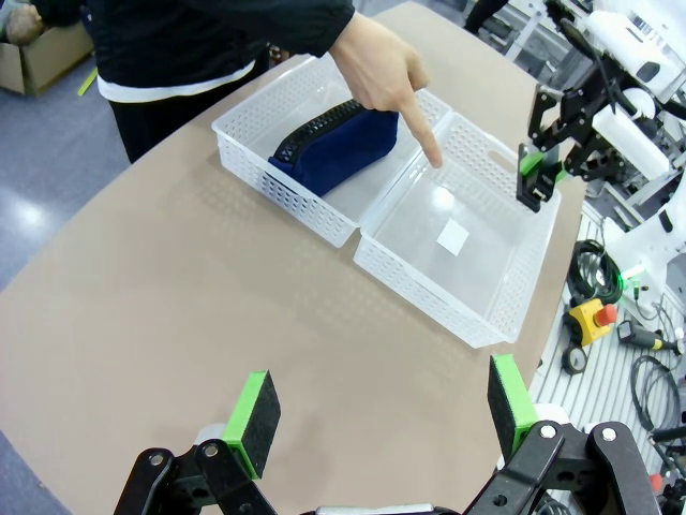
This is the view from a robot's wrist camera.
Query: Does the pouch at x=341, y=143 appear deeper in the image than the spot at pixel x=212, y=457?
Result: Yes
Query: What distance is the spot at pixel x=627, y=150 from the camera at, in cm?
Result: 24.6 centimeters
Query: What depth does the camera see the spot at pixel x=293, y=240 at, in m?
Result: 0.467 meters
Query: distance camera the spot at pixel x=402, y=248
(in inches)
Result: 19.7 inches
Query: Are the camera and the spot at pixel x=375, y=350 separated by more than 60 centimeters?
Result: No
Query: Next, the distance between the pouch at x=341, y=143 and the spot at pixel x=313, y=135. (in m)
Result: 0.059 meters
